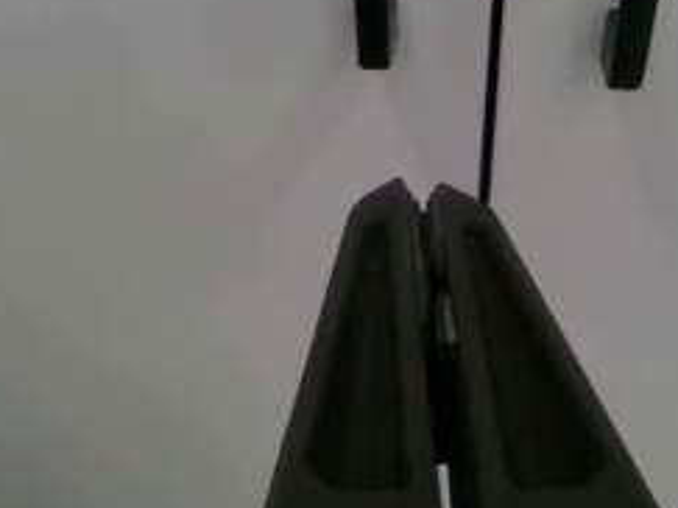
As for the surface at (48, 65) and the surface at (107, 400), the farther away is the surface at (107, 400).
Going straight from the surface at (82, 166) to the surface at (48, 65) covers 0.047 m.
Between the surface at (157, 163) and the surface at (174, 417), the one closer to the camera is the surface at (157, 163).
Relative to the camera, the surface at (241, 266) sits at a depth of 0.401 m.
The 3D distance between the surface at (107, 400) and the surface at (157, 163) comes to 0.162 m.
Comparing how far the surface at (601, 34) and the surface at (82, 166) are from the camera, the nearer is the surface at (601, 34).
